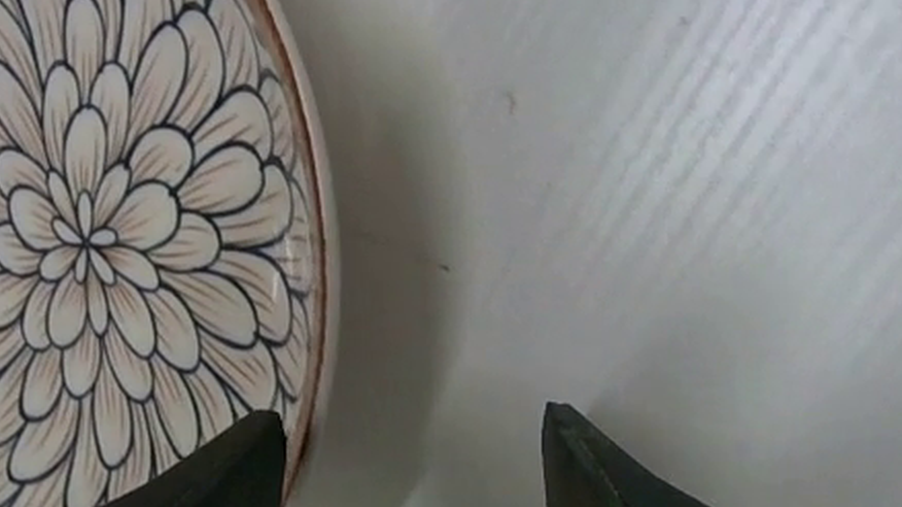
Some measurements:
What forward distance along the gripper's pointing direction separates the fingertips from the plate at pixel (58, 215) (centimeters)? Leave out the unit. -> 8.6
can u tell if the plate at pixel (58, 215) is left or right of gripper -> left
